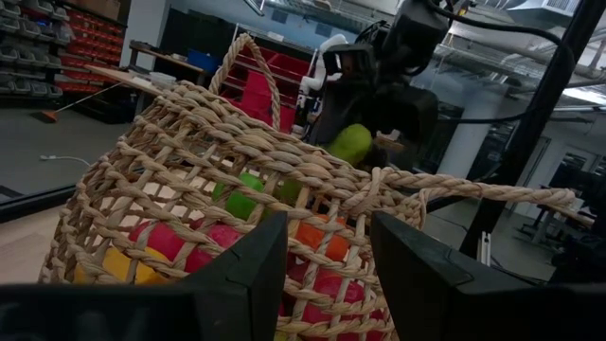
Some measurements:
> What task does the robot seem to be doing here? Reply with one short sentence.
It seems to be putting fruit into a woven bag or taking it out.
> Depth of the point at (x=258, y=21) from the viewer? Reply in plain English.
About 14.1 feet from the camera.
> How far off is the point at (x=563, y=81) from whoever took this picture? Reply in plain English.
Roughly 1.8 feet.
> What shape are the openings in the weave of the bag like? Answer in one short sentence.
The openings are irregular and roughly four-sided, like a loose net.
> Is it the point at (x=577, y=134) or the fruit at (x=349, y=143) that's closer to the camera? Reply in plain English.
Pretty sure it's the fruit at (x=349, y=143).
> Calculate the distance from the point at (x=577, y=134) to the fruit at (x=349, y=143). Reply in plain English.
My estimate is 17.5 feet.
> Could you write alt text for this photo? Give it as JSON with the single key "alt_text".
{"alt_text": "A woven bag of colorful fruit seen close up between dark gripper fingers, with a robot arm holding a green fruit behind it in a workshop."}
